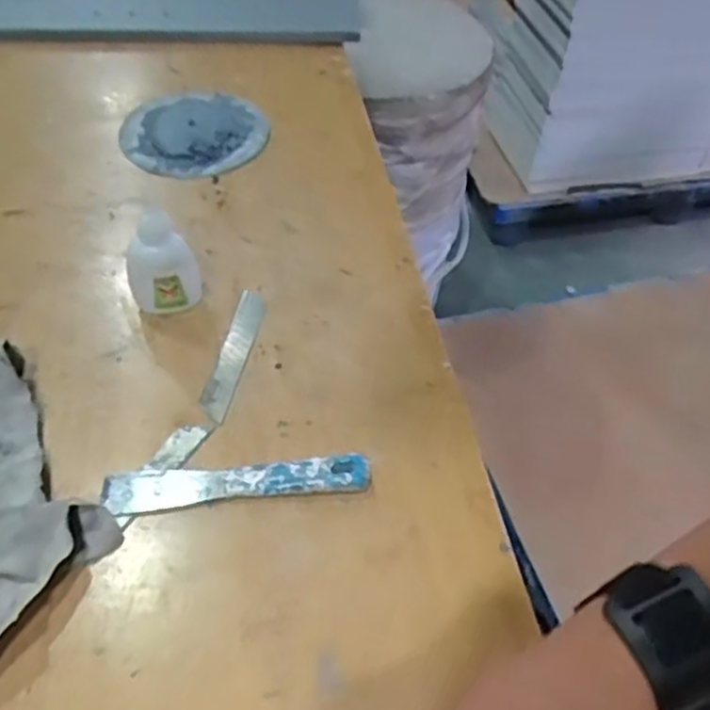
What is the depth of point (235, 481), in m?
0.39
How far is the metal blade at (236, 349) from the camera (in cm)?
45.7
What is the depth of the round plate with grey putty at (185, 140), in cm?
59.7
